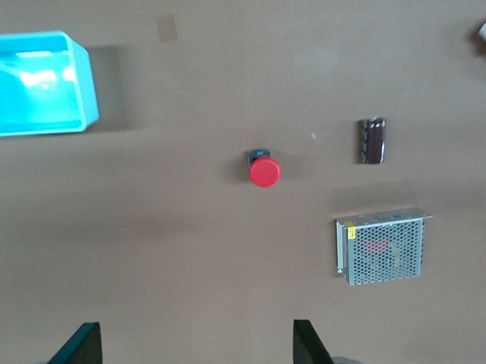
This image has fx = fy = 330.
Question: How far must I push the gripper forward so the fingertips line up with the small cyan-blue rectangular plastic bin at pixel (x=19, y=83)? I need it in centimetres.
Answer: The fingertips would come level with the small cyan-blue rectangular plastic bin at pixel (x=19, y=83) after a forward move of 29.3 cm.

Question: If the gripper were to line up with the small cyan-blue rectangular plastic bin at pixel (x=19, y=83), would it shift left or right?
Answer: For alignment with the small cyan-blue rectangular plastic bin at pixel (x=19, y=83), the direction of travel is left.

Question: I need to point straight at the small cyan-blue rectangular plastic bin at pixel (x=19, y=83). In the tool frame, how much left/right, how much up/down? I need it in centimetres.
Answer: The sideways and vertical offset from the gripper's axis to the small cyan-blue rectangular plastic bin at pixel (x=19, y=83) is 26.2 cm left and 20.3 cm up.

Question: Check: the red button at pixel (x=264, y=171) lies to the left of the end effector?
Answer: No

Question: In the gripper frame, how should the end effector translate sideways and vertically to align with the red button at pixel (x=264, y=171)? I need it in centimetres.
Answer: In the gripper frame, pointing the fingers straight at the red button at pixel (x=264, y=171) calls for a shift of 6.6 cm right and 8.2 cm up.

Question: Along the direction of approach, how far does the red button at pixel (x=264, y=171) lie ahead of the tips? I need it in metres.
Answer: The remaining forward travel before the fingers are even with the red button at pixel (x=264, y=171) is 0.251 m.

